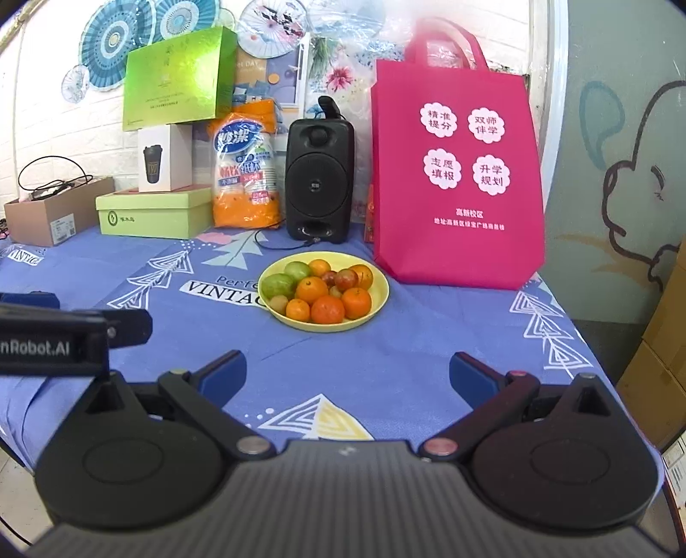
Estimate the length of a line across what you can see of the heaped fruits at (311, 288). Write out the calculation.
Physical size ≈ 4.3 cm
Edges: (295, 297), (324, 282)
Size in the image = sqrt((324 - 295)^2 + (297 - 282)^2) = 33 px
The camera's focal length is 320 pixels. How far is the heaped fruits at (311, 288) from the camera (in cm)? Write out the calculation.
Depth = focal length * physical size / size in the image = 320 * 4.3 / 33 = 41.7 cm
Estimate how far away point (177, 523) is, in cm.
3.3
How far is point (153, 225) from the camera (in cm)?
58.4
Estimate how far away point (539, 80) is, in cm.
51.6
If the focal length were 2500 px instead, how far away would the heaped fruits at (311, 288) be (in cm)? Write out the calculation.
Depth = focal length * physical size / size in the image = 2500 * 4.3 / 33 = 325.8 cm
